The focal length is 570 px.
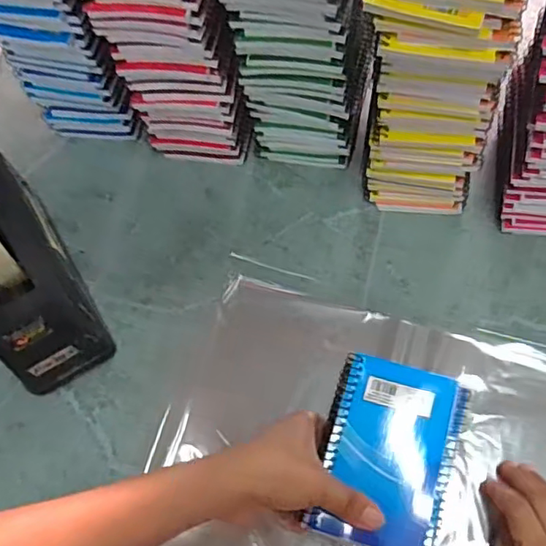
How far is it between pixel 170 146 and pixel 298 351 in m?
0.265

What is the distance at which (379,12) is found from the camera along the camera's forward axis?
1.332ft

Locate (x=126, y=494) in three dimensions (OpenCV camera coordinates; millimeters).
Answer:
(-81, 125, 321)

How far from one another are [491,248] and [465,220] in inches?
1.60

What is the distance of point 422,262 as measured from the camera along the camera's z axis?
524mm

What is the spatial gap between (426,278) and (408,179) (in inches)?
3.71

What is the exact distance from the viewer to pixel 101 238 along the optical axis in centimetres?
59.2

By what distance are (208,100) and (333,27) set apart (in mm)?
146

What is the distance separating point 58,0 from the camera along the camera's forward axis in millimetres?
517

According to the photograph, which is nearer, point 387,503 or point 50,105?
point 387,503

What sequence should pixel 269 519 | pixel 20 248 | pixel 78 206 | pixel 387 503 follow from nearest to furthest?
pixel 387 503 → pixel 269 519 → pixel 20 248 → pixel 78 206

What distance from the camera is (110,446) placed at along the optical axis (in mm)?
487

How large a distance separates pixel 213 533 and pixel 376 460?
15.4 centimetres

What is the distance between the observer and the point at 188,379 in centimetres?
49.9

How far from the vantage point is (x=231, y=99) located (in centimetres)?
55.3

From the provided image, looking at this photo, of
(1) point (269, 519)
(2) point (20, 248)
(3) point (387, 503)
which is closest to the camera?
(3) point (387, 503)

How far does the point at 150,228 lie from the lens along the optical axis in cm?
59.0

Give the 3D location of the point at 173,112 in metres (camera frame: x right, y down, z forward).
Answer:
(-0.091, -0.150, 0.577)

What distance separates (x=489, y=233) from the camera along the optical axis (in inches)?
20.78

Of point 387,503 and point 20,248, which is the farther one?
point 20,248

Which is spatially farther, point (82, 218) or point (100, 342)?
point (82, 218)

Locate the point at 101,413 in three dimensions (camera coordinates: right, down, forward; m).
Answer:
(-0.146, 0.123, 0.505)

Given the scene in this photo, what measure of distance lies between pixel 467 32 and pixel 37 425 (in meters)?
0.465
